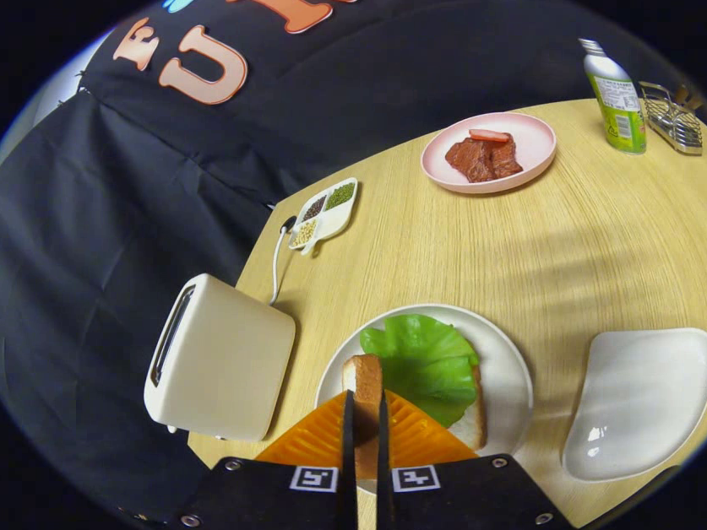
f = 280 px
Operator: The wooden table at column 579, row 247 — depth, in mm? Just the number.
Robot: 199
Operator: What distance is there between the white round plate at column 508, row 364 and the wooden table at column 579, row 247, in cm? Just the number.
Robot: 15
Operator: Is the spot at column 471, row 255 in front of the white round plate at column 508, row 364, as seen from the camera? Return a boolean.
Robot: False
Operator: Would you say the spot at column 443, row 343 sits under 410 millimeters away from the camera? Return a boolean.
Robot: True
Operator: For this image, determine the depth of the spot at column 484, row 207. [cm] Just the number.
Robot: 31
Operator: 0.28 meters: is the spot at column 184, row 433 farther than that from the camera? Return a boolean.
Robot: True
